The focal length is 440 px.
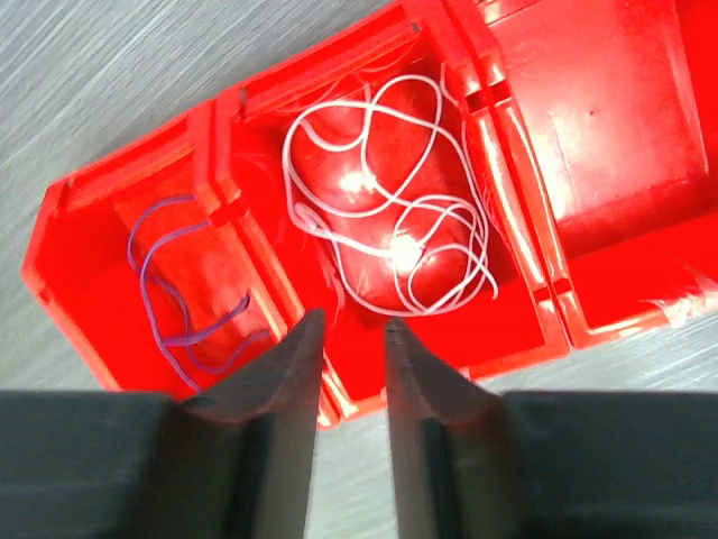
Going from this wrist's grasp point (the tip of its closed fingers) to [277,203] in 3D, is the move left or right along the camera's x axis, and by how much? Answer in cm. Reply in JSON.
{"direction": "left", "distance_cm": 4.1}

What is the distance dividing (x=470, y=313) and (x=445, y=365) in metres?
0.170

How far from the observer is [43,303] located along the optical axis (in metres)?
0.230

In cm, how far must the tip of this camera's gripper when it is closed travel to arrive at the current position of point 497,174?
8.8

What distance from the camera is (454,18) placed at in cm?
18.1

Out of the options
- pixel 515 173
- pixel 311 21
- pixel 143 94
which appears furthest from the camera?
pixel 143 94

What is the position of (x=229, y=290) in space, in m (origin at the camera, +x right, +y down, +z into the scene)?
(-0.090, 0.014, 0.299)

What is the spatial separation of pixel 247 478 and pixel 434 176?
0.223 metres

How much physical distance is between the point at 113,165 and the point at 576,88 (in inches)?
10.10

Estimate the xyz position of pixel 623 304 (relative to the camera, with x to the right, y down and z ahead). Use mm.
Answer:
(122, 17, 202)

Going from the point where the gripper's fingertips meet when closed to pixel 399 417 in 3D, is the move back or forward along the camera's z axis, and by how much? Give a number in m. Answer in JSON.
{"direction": "back", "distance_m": 0.061}

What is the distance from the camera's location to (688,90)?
0.226 meters

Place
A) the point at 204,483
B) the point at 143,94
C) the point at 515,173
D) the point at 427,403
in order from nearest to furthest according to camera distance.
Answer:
1. the point at 204,483
2. the point at 427,403
3. the point at 515,173
4. the point at 143,94

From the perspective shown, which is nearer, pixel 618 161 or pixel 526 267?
pixel 526 267

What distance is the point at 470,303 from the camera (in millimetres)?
271

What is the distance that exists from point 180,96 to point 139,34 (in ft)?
0.129

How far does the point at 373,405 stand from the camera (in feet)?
0.747

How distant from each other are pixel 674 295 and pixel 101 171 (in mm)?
299

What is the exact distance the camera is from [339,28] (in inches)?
9.39

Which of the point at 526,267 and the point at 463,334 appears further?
the point at 463,334

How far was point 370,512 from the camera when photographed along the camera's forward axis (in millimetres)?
357

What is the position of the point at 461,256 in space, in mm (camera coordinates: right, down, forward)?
(62, -8, 271)

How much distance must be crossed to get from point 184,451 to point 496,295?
0.245 m

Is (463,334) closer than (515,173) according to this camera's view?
No

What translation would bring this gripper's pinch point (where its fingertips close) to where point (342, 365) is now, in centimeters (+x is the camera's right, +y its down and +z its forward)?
(-0.7, 3.4, 8.8)

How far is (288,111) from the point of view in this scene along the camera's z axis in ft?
0.742

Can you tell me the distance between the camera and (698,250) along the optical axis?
0.214 m
